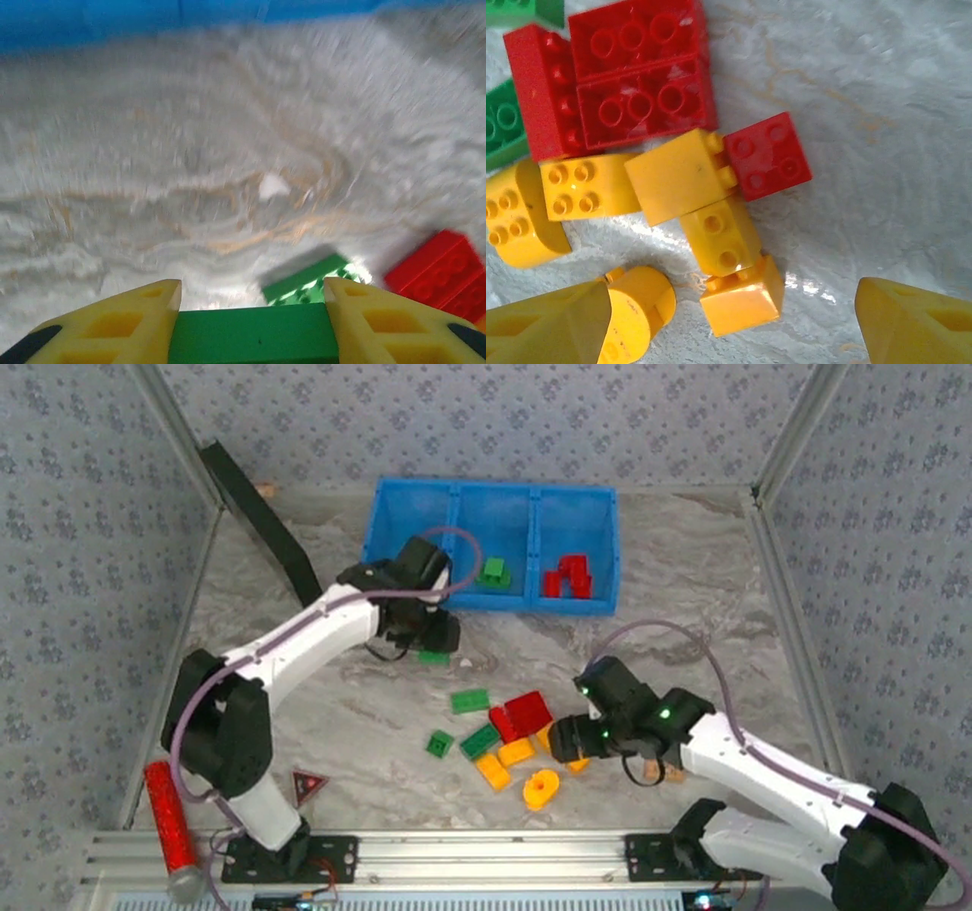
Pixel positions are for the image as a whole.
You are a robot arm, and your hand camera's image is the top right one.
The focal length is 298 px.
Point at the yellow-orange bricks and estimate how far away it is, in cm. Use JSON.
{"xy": [687, 186], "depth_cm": 12.6}
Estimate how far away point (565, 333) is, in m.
0.07
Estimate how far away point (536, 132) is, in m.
0.14
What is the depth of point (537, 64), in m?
0.14
